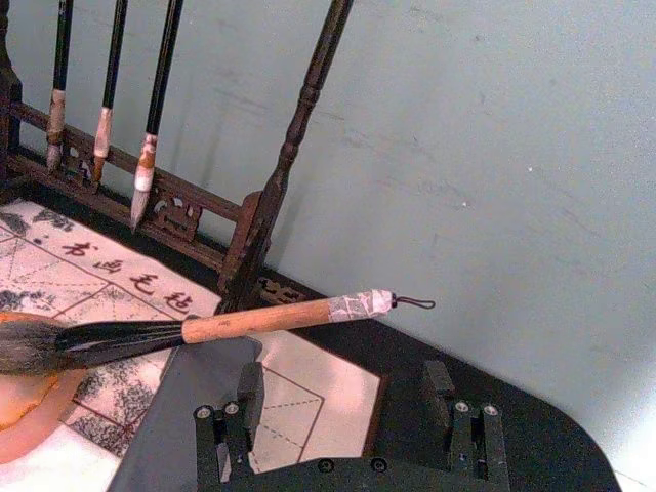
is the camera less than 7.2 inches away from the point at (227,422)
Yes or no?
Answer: Yes.
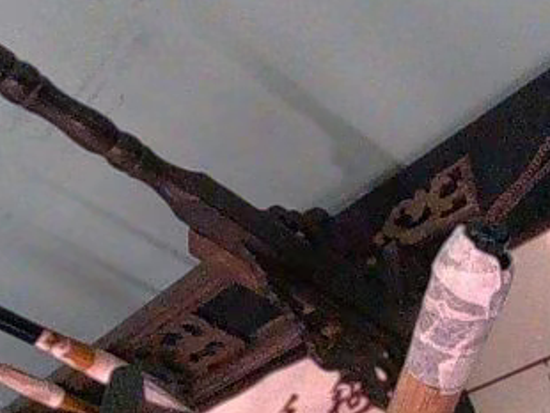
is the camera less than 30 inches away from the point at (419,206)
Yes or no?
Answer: Yes.
